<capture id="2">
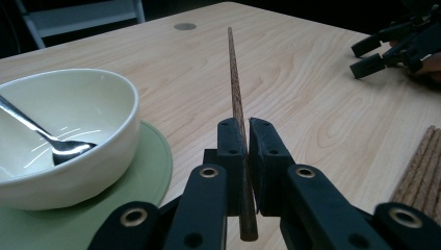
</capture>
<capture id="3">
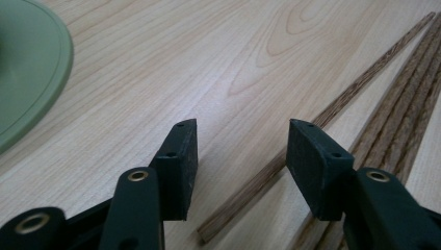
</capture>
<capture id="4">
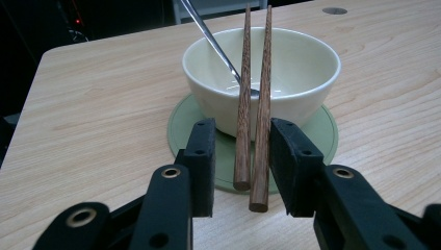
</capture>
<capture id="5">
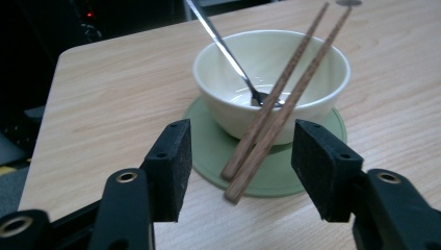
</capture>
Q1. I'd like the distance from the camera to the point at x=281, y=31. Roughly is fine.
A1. 0.22 m

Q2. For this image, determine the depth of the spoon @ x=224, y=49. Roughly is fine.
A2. 0.21 m

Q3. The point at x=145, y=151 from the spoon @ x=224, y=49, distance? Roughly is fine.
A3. 0.12 m

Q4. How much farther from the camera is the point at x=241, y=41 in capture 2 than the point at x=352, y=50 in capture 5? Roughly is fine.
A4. 0.12 m

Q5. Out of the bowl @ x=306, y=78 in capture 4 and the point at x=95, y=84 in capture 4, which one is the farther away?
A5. the point at x=95, y=84 in capture 4

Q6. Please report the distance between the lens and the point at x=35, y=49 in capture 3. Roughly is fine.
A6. 0.14 m

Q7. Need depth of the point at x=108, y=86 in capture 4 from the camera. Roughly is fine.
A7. 0.28 m

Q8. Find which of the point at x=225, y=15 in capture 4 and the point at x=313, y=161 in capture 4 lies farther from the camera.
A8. the point at x=225, y=15 in capture 4

